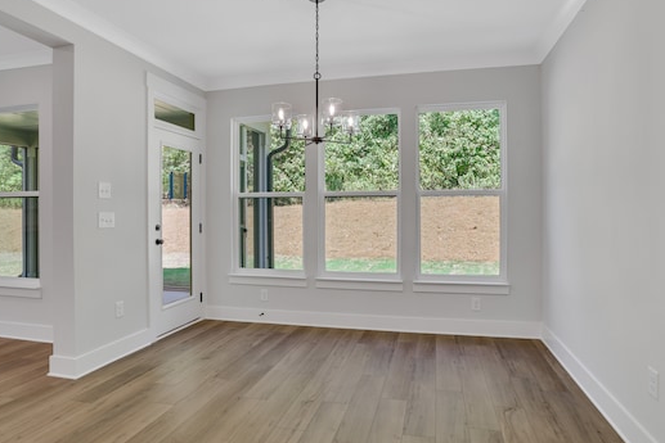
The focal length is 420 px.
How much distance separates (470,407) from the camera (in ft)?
8.67

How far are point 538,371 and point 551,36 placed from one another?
2707 millimetres

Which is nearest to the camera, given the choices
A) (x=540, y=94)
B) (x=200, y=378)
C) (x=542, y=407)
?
(x=542, y=407)

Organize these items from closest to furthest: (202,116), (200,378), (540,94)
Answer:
1. (200,378)
2. (540,94)
3. (202,116)

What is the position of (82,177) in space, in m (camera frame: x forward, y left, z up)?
(3.16, 1.90, 0.33)

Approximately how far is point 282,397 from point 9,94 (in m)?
3.93

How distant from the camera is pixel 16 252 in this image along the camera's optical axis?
4.17m

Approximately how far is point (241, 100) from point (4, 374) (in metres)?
3.29

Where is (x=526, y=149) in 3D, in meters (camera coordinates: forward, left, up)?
(4.00, -1.86, 0.69)

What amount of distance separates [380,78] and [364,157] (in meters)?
0.82

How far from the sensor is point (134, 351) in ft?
12.1

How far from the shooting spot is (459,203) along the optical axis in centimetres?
423

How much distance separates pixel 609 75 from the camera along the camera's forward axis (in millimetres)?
2431

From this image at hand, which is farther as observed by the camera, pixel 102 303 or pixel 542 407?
pixel 102 303

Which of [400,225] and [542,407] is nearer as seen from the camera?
[542,407]

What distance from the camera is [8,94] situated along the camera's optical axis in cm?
405

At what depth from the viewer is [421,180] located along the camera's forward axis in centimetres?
431

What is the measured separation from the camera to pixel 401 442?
2.24 meters

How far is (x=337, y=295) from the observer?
4.45 m

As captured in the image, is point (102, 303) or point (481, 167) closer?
point (102, 303)

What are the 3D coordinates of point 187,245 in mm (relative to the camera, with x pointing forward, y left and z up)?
(4502, 1570, -261)

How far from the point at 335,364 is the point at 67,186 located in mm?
2458

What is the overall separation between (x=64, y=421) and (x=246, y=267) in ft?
8.35
